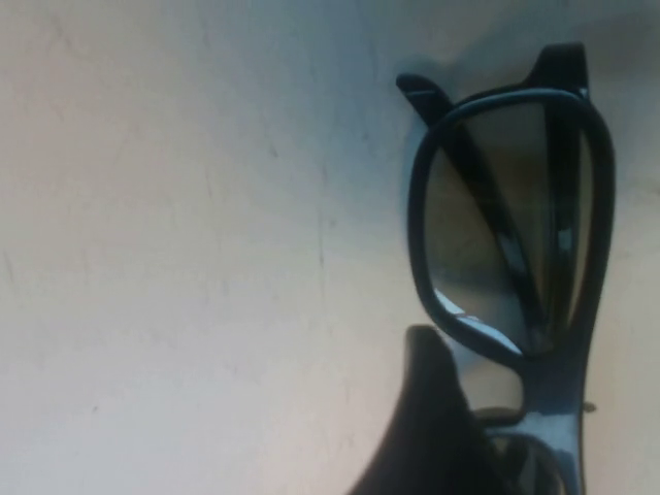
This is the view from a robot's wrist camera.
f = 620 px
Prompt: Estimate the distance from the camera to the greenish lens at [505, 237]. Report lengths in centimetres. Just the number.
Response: 15.6

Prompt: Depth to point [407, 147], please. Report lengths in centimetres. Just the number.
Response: 16.0

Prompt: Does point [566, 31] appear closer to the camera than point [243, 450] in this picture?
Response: Yes

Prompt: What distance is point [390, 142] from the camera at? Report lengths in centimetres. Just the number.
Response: 15.9

